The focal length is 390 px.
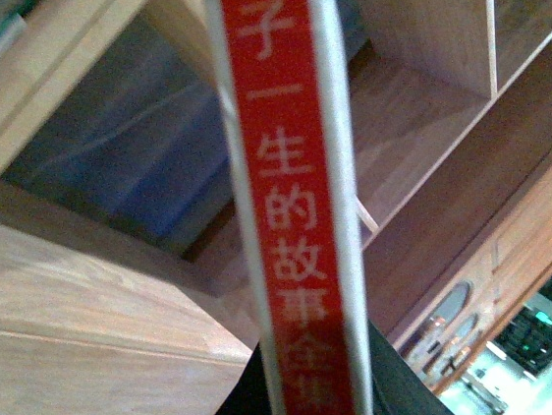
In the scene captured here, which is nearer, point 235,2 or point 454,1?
point 235,2

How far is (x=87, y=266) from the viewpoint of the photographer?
556mm

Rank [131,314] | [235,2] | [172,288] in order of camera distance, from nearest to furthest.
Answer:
[235,2]
[131,314]
[172,288]

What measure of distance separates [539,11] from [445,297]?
570 mm

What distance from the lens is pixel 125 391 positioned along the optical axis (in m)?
0.517

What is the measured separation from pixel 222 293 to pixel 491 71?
67.1 cm

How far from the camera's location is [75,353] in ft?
1.387

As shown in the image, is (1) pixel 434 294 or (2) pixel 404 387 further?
(1) pixel 434 294

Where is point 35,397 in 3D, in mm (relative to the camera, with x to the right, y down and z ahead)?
(-262, 208, 421)

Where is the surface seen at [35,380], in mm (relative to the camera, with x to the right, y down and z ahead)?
(-254, 183, 408)

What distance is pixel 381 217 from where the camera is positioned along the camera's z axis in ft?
2.375

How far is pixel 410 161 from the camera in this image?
2.436ft

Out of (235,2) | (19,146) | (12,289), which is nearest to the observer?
(235,2)

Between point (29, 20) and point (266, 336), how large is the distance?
1.070 feet

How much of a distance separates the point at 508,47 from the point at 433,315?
0.543m

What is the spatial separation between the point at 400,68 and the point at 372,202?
31.8 centimetres

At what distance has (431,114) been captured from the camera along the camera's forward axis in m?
0.763

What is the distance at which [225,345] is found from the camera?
0.660m

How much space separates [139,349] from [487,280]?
2.719 feet

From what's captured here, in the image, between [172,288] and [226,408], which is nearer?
[226,408]

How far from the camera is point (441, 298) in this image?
794 mm

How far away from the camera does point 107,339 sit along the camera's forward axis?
1.475 ft

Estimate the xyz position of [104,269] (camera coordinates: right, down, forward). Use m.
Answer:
(-0.256, 0.093, 0.584)
